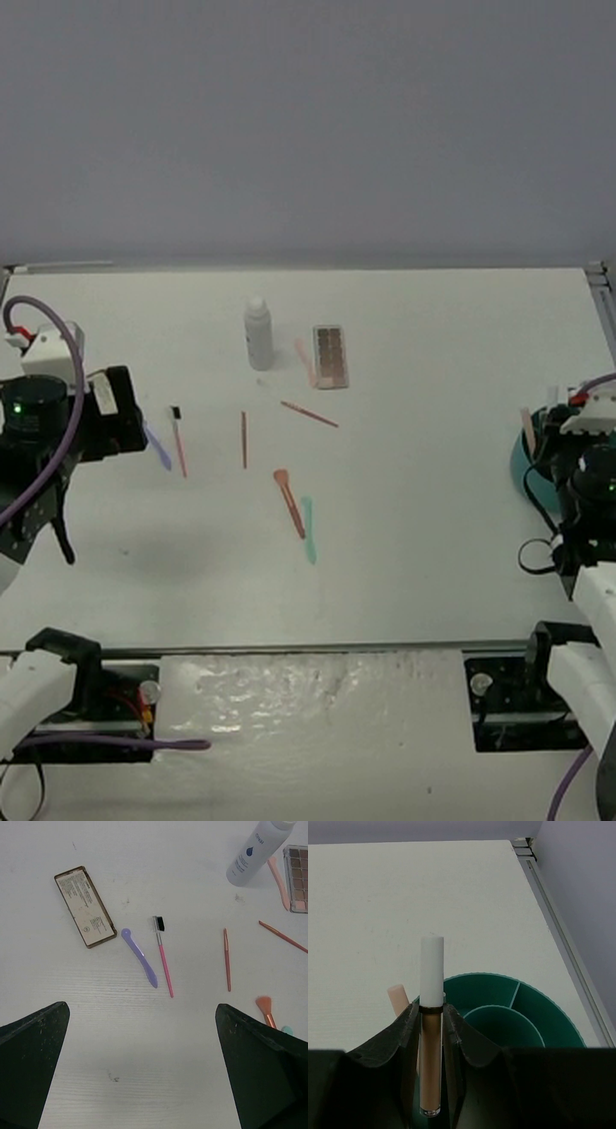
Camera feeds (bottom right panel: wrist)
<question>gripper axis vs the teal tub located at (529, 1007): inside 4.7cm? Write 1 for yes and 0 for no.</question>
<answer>0</answer>
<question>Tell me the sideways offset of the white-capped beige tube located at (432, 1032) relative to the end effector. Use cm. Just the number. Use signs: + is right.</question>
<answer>0.1</answer>
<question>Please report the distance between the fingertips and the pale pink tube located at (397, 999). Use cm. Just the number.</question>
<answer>4.3</answer>
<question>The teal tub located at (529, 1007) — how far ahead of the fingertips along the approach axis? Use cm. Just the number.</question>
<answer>4.4</answer>
